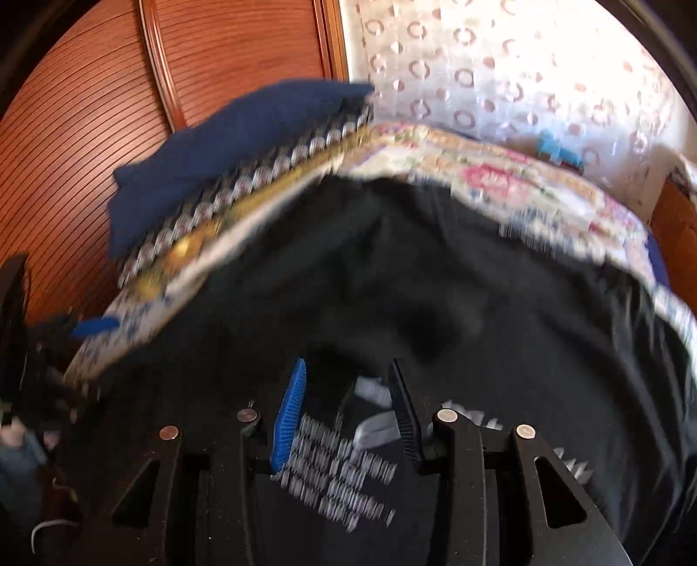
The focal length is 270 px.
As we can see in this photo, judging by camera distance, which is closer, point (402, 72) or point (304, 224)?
point (304, 224)

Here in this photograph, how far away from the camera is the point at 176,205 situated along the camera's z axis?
0.618 ft

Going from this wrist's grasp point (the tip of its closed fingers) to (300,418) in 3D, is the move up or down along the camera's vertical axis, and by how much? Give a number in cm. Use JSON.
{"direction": "down", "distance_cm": 2.8}

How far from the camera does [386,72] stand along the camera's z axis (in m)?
1.452

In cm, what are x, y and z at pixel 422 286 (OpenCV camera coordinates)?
(4.8, -0.7, 16.9)

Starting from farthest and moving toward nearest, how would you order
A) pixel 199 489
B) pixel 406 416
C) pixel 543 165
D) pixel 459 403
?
pixel 543 165 > pixel 459 403 > pixel 406 416 > pixel 199 489

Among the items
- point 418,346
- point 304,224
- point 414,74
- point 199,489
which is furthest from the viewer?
point 414,74

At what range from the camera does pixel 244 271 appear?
205 mm

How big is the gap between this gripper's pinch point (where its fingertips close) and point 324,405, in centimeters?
2.5

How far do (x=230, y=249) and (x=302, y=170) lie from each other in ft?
0.371

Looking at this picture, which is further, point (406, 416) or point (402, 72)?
point (402, 72)

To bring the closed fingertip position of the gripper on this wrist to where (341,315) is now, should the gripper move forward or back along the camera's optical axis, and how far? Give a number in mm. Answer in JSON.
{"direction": "forward", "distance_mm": 32}

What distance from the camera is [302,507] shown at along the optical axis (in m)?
0.098

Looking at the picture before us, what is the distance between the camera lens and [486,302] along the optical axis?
0.511 feet

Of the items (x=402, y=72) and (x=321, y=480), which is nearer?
(x=321, y=480)

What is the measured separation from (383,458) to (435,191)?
0.229 meters

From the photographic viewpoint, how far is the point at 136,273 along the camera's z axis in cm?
18.6

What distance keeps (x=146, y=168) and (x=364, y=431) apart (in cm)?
24.7

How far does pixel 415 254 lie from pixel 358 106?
0.187 metres

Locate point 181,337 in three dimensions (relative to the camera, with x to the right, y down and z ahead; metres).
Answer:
(-0.122, 0.030, 0.168)

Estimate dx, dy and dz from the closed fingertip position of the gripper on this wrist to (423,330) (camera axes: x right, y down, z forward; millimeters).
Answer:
(43, -17, 21)

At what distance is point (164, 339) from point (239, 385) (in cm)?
8.5

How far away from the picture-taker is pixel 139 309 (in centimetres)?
19.9

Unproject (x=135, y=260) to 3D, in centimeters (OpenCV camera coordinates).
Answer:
(-18.9, -3.2, 18.1)

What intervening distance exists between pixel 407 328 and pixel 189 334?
0.150 metres

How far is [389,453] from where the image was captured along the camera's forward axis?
0.372ft

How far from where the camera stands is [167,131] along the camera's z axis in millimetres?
540
